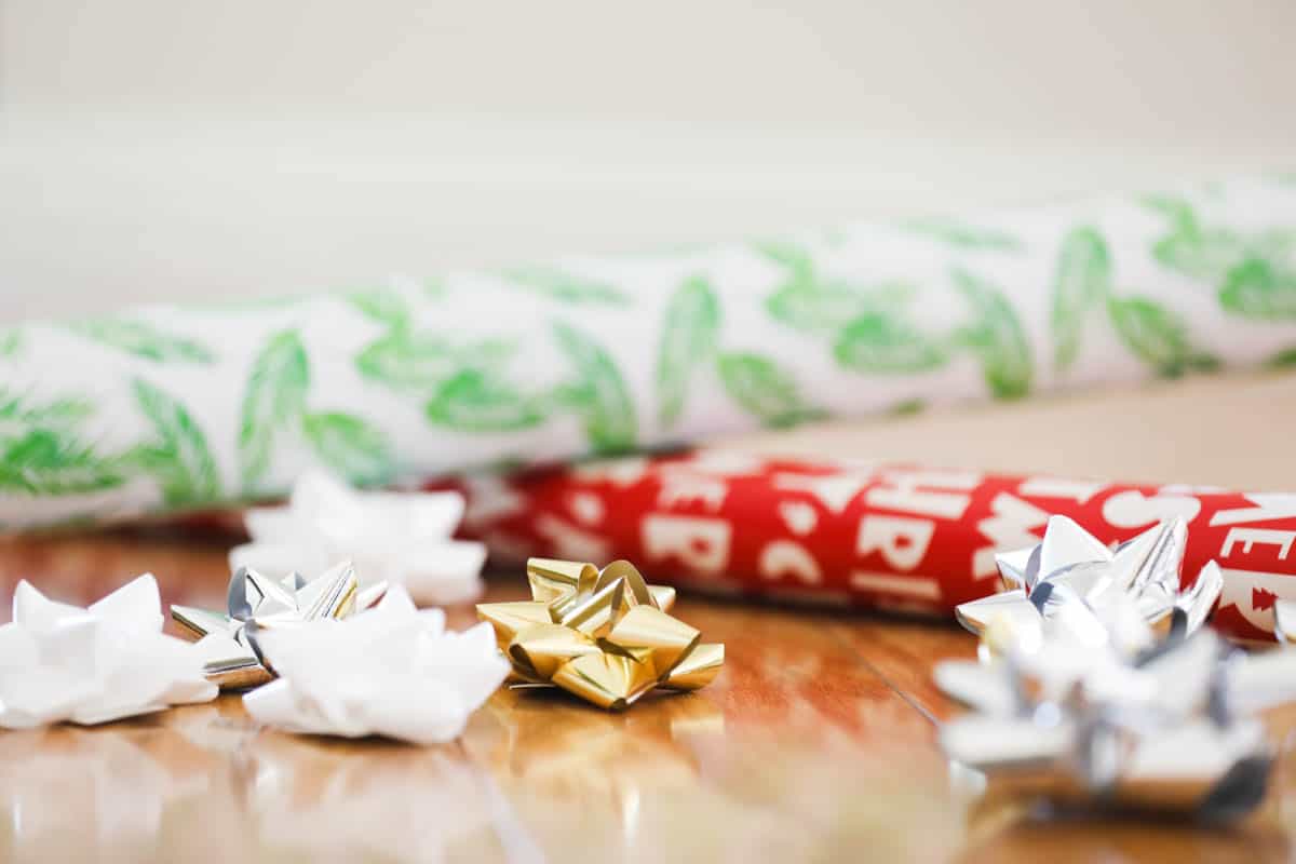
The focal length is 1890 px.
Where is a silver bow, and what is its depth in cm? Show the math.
Position in the image: (267, 612)
Endpoints: (202, 647), (383, 584)
Size in the image = √((383 − 202)² + (647 − 584)²) = 192 px
Actual size ≈ 3.8 cm
Depth = focal length × actual size ÷ size in the image = 1890 × 3.8 ÷ 192 = 37.4 cm
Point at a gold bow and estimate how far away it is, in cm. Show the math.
Position in the image: (598, 634)
Endpoints: (480, 605), (724, 662)
Size in the image = √((724 − 480)² + (662 − 605)²) = 251 px
Actual size ≈ 5.0 cm
Depth = focal length × actual size ÷ size in the image = 1890 × 5.0 ÷ 251 = 37.6 cm
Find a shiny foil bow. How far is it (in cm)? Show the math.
Position in the image: (1097, 585)
Endpoints: (958, 606), (1223, 578)
Size in the image = √((1223 − 958)² + (606 − 578)²) = 266 px
Actual size ≈ 4.9 cm
Depth = focal length × actual size ÷ size in the image = 1890 × 4.9 ÷ 266 = 34.8 cm
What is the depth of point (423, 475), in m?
0.554
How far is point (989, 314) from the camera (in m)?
0.553
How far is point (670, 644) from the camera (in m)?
0.368
